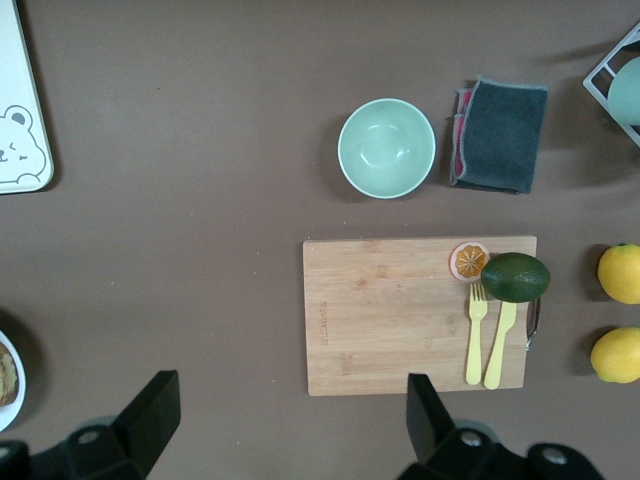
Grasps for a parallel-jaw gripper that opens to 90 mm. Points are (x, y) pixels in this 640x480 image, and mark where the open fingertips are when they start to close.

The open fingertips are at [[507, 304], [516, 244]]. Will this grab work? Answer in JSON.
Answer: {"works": true}

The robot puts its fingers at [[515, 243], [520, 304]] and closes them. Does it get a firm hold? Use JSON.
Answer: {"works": true}

